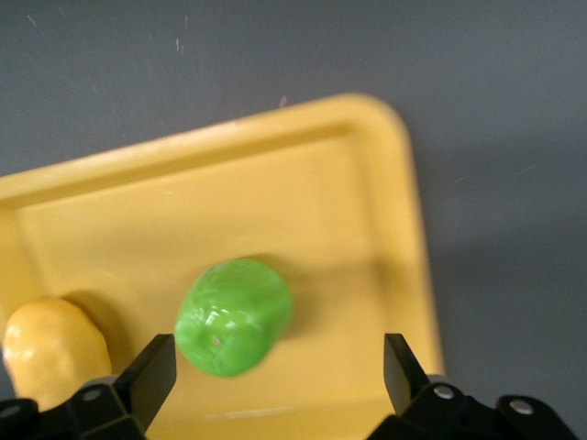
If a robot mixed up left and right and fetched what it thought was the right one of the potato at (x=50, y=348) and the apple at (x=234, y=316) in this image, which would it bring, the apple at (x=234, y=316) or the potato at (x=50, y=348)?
the potato
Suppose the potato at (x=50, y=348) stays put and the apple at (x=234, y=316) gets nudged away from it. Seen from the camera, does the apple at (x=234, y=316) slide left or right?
right
